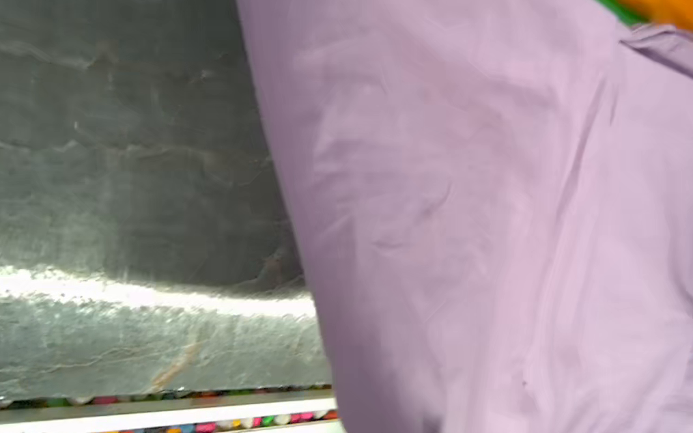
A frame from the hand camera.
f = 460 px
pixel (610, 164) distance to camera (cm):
23
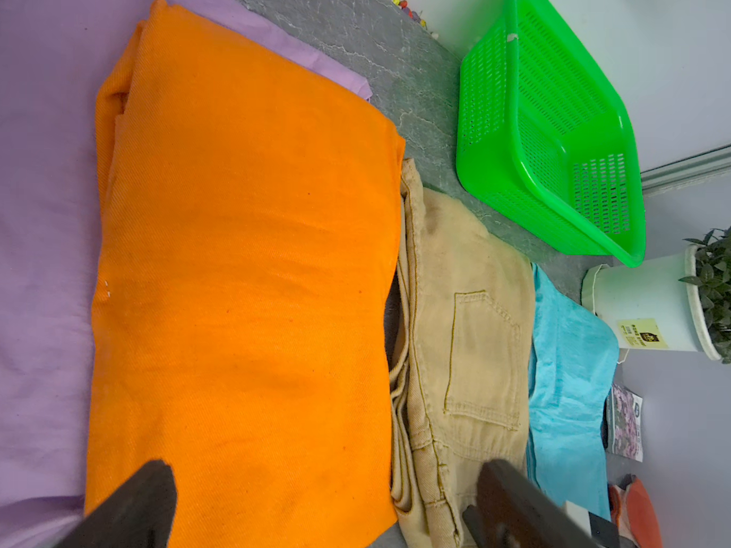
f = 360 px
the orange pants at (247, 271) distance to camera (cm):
23
